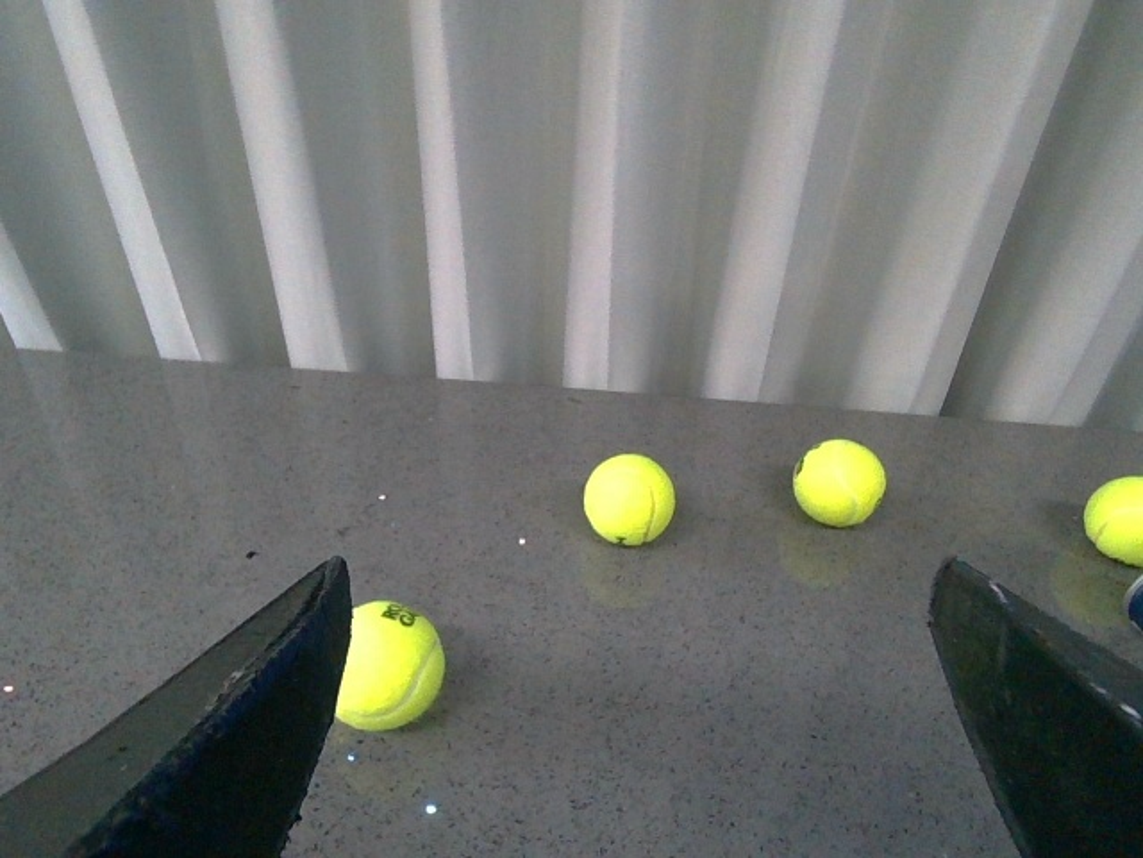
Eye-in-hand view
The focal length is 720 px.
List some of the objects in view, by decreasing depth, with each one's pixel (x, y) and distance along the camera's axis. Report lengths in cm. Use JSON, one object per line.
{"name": "yellow tennis ball", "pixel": [838, 483], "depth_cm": 53.6}
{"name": "yellow tennis ball", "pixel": [1113, 515], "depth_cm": 53.2}
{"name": "yellow tennis ball", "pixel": [629, 499], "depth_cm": 50.0}
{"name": "blue and white can", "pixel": [1133, 599], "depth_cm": 49.9}
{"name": "yellow tennis ball", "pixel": [395, 660], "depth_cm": 36.0}

